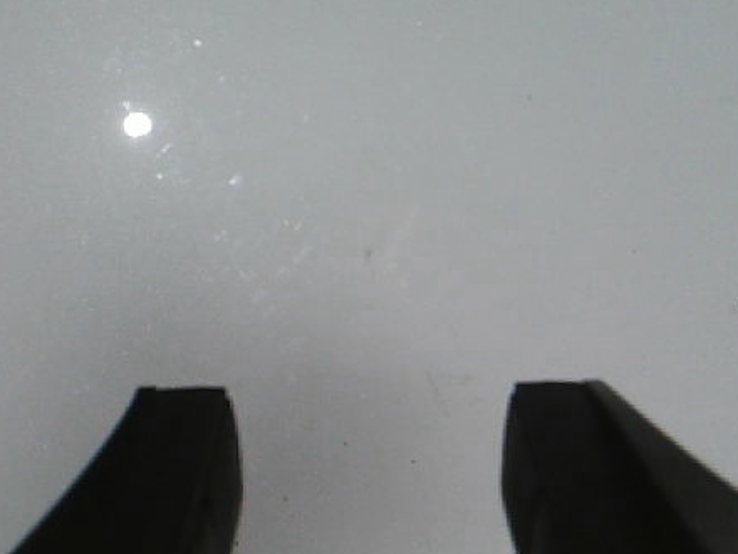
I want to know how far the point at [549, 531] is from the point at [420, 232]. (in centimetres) 25.3cm
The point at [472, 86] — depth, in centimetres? 36.6cm
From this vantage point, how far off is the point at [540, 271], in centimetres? 33.6cm
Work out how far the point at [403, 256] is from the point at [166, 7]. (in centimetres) 16.2cm
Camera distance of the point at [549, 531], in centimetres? 9.0cm
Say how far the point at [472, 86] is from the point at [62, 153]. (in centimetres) 17.9cm
